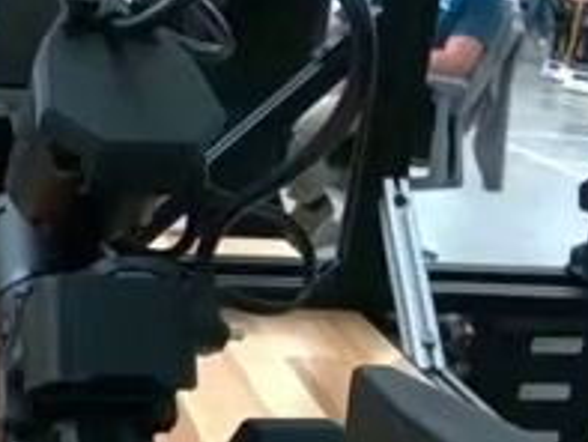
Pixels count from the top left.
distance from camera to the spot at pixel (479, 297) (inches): 34
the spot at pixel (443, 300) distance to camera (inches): 34
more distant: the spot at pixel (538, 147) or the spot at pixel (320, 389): spot at pixel (538, 147)
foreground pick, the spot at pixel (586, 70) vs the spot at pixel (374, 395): spot at pixel (374, 395)
